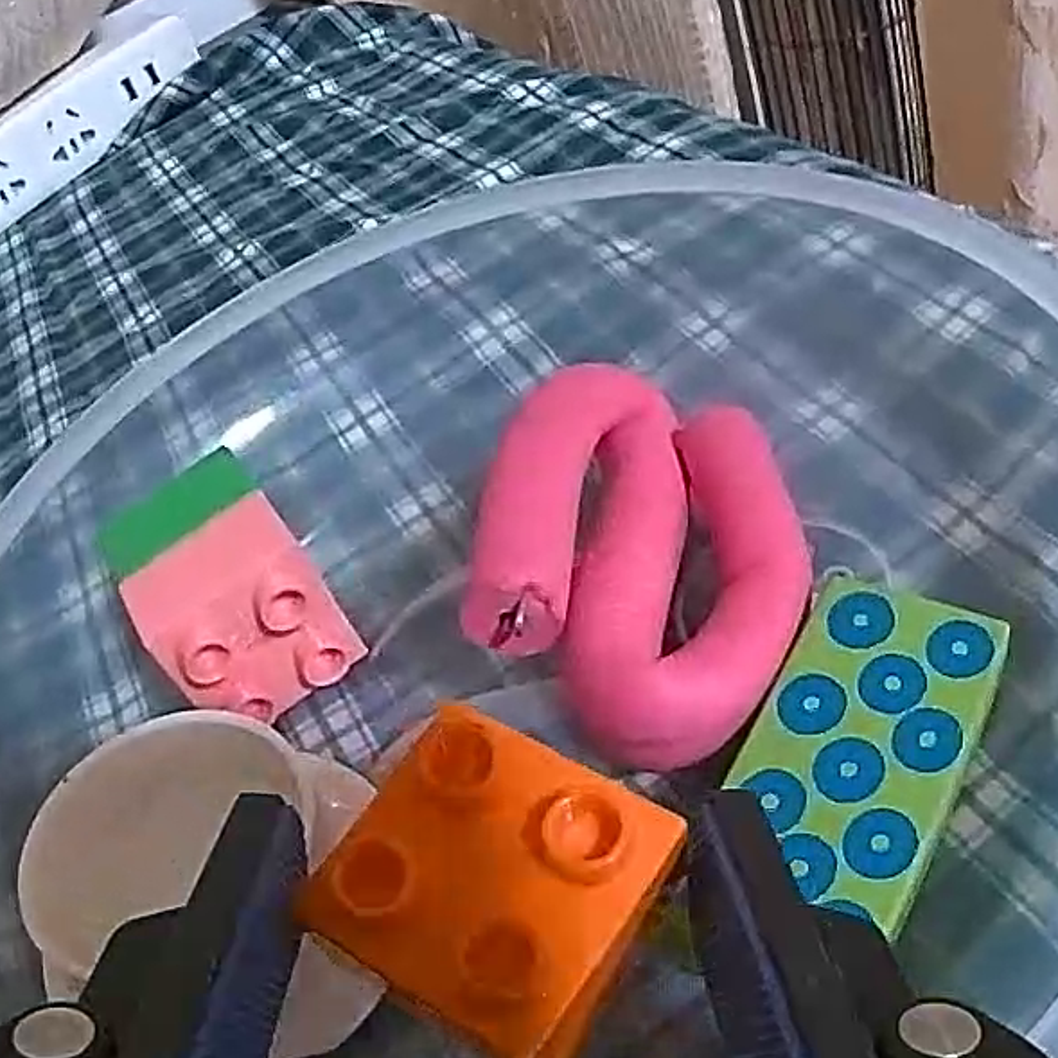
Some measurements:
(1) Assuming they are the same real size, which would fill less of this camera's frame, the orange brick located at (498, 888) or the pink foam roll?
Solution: the pink foam roll
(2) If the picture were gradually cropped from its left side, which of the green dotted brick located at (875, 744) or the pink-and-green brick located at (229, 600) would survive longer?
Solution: the green dotted brick
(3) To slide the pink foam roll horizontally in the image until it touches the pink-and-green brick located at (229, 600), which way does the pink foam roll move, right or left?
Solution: left
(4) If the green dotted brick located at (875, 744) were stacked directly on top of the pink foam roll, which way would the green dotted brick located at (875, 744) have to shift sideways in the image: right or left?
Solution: left
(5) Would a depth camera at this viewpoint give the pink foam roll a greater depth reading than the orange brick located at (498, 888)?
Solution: yes
